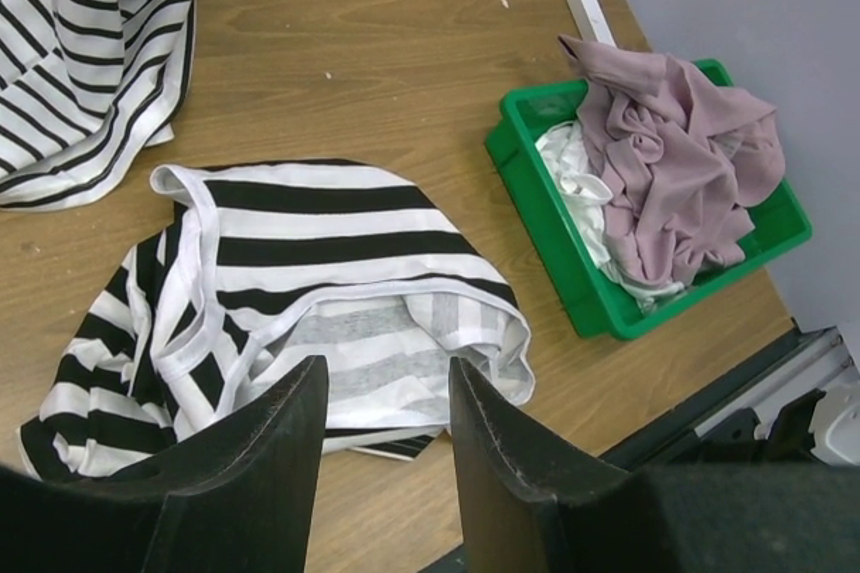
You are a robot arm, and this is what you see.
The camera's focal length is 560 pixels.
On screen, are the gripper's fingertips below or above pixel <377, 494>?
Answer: Above.
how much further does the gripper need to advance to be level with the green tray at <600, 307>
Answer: 0.218 metres.
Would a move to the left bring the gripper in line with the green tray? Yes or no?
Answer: No.
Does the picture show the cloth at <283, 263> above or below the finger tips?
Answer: Above.
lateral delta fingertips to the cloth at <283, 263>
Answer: 0.080 metres left.
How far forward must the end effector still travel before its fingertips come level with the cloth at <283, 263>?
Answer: 0.180 metres.
